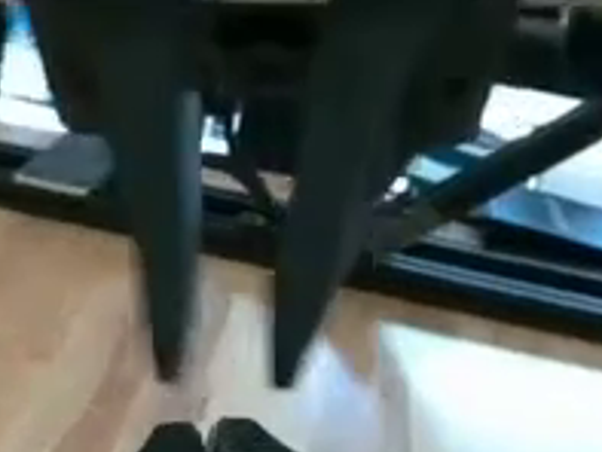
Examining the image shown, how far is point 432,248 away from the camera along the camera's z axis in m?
0.71

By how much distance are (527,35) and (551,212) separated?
0.61 meters

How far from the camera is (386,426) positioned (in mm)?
514

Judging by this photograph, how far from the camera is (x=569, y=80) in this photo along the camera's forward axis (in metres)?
0.20

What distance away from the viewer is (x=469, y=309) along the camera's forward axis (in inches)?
26.30

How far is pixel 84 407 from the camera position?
0.46 meters

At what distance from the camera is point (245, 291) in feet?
2.04

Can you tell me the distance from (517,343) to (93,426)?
0.30 metres

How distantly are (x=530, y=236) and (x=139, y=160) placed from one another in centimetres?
59.3

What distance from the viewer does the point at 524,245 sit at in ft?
2.45

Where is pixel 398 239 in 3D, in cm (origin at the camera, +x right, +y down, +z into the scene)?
(5.9, 1.0, 65.9)

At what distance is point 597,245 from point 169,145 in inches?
23.84

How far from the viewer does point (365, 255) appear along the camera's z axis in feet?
2.17

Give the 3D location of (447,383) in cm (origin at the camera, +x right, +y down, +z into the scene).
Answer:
(7.8, 8.8, 57.2)

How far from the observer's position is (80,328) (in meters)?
0.54

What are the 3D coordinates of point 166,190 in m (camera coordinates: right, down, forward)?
(-0.025, -0.006, 0.184)
